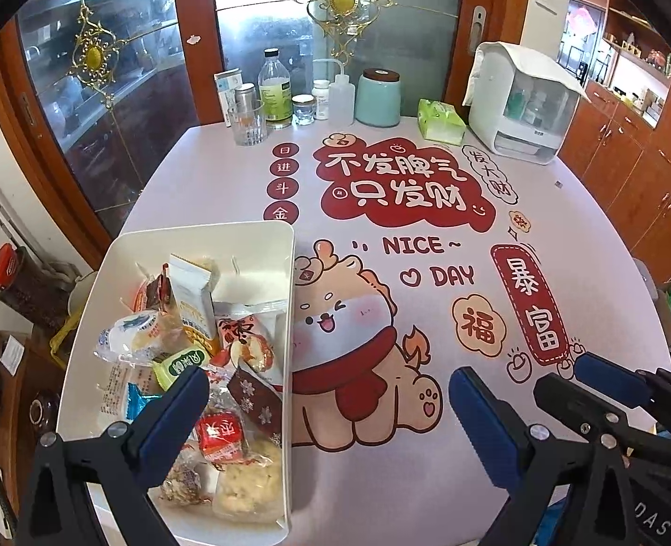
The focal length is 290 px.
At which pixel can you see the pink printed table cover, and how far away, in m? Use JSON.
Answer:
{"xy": [421, 194], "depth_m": 0.489}

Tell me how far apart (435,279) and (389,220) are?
4.80 inches

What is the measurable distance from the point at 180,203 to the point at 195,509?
47.7 centimetres

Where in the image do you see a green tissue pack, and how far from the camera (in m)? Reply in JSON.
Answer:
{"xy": [440, 122], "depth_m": 0.580}

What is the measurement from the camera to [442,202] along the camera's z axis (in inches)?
18.87

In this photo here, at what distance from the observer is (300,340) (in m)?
0.323

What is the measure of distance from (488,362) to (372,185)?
34.5 centimetres

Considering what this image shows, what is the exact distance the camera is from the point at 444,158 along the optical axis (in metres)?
0.574

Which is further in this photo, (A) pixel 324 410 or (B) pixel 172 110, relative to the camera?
(B) pixel 172 110

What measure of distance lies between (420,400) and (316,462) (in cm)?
12.9

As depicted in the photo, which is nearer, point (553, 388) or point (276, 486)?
point (553, 388)

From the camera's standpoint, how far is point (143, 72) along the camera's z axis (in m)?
1.261

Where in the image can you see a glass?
(249, 126)

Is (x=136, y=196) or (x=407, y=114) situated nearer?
(x=407, y=114)

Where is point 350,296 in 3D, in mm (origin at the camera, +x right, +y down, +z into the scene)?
(19, 29, 361)

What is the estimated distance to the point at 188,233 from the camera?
30.7 centimetres

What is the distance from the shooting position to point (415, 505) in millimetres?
215

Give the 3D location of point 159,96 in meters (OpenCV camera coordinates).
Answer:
(-1.206, -1.257, 1.460)

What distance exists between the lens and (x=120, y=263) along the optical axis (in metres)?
0.298

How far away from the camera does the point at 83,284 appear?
0.994 meters

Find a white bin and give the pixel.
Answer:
(288, 298)

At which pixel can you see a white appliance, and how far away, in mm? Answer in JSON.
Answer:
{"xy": [525, 105], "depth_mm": 498}

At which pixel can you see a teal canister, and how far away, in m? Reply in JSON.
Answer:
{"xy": [378, 98], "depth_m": 0.581}
